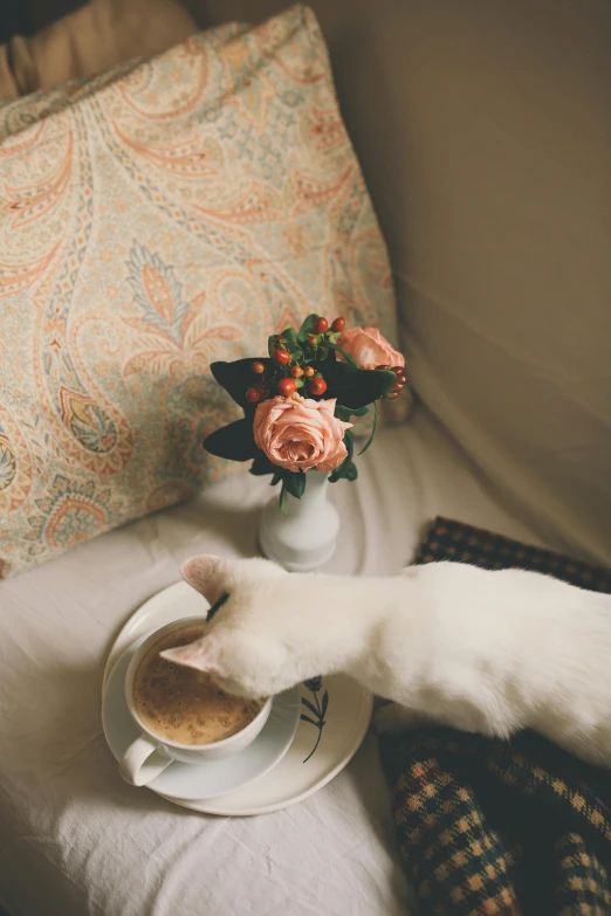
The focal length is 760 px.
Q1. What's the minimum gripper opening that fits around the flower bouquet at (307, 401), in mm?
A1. about 161 millimetres

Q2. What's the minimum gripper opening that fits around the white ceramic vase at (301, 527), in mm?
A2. about 76 millimetres

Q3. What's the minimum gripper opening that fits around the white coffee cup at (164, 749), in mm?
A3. about 104 millimetres

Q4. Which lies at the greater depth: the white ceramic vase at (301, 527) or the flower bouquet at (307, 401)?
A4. the white ceramic vase

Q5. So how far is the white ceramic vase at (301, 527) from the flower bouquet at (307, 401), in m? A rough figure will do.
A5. about 0.17 metres

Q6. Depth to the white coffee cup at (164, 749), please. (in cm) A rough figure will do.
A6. about 56 centimetres

